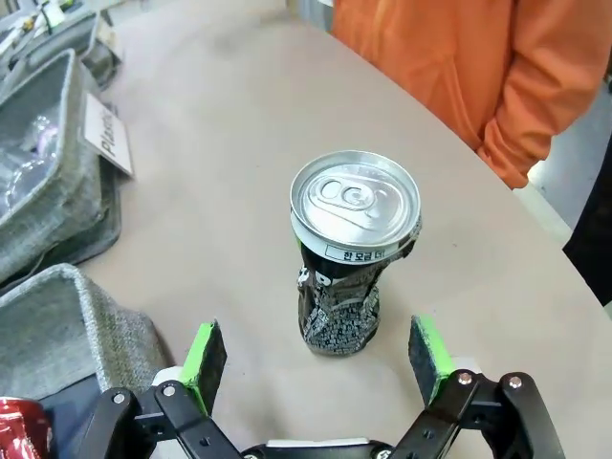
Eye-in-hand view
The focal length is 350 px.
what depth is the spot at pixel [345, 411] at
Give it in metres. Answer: 0.207 metres.
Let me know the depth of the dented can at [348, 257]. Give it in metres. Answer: 0.130 metres.
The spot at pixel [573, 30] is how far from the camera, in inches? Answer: 9.5 inches.
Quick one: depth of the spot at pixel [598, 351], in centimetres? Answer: 20.0 centimetres.
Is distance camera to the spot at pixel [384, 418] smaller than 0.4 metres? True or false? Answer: True.
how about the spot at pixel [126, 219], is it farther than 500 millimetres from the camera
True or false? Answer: False.
